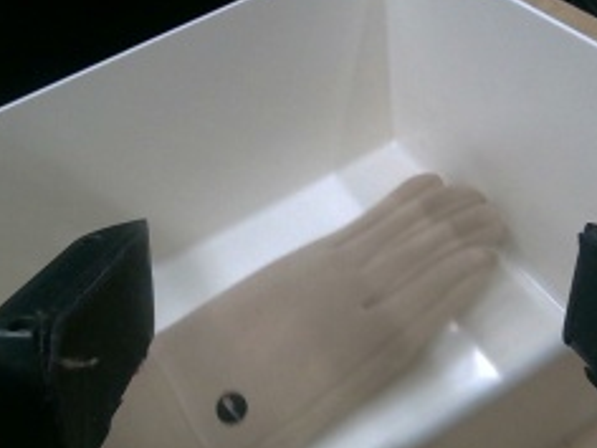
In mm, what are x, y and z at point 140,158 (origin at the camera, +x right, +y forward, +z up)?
(-84, 294, 35)

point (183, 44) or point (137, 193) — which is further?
point (137, 193)

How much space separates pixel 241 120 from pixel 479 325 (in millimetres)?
170

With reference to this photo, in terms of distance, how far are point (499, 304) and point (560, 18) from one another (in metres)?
0.276

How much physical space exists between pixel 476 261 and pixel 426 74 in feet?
0.347

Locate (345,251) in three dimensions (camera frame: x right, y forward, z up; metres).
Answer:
(0.026, 0.306, -0.015)

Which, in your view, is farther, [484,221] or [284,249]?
[284,249]

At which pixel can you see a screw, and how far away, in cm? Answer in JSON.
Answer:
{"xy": [233, 408], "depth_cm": 27.5}

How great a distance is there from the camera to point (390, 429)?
26.4 centimetres

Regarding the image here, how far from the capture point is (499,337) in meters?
0.280

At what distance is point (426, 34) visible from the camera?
282 mm

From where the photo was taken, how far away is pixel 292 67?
0.996ft

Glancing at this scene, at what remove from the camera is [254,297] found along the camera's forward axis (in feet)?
0.987

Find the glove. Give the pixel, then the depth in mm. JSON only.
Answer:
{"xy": [403, 241], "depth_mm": 297}

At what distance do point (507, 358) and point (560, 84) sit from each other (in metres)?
0.136

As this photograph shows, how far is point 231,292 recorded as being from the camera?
1.001ft

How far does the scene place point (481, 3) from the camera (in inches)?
9.22

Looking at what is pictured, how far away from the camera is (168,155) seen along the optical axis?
0.987ft

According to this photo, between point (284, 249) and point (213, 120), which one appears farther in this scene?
point (284, 249)
